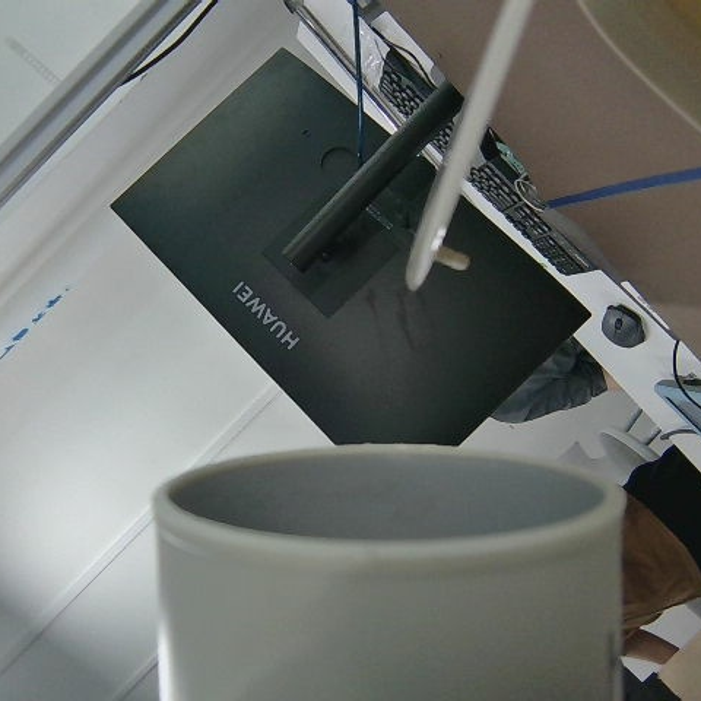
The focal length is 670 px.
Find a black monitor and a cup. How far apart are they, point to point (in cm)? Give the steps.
Black monitor: pixel (386, 364), depth ≈ 78.1 cm
Cup: pixel (349, 573), depth ≈ 8.7 cm
Gap across the image ≈ 6.9 cm
Depth gap = 78.1 − 8.7 = 69.4 cm
Straight-line distance = √(gap across the image² + depth gap²) = √(6.9² + 69.4²) = 69.7 cm
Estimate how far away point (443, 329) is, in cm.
77.9
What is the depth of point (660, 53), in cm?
19.8
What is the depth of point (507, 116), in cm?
62.1
